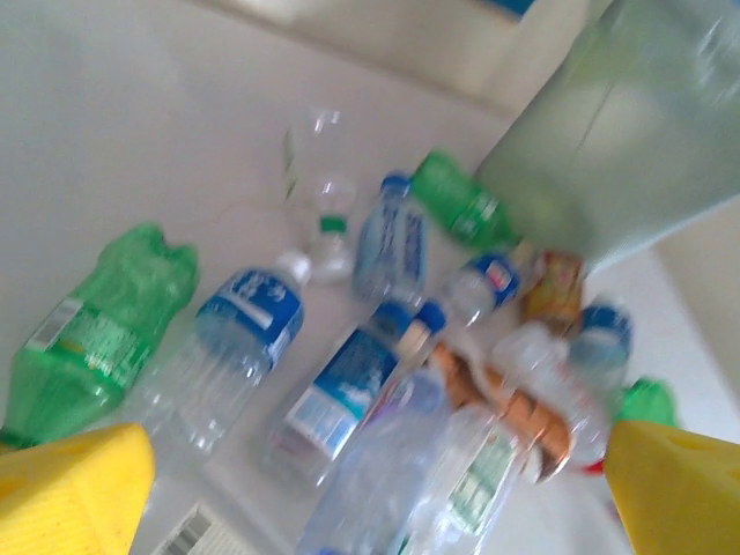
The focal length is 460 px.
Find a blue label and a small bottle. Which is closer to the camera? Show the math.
Blue label: pixel (256, 297), depth ≈ 29.7 cm
Small bottle: pixel (391, 248), depth ≈ 38.9 cm
Depths: 29.7 < 38.9
Closer: blue label
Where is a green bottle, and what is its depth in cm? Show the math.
Position in the image: (73, 372)
Opposite edges: (54, 309), (135, 376)
Size in the image = sqrt((135 - 54)^2 + (376 - 309)^2) = 105 px
Actual size ≈ 5.7 cm
Distance from the camera = focal length * actual size / size in the image = 460 * 5.7 / 105 = 25.0 cm
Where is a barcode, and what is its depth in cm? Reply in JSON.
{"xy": [42, 340], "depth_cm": 23.8}
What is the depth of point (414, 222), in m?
0.420
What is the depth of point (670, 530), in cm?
7.5
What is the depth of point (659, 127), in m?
0.400
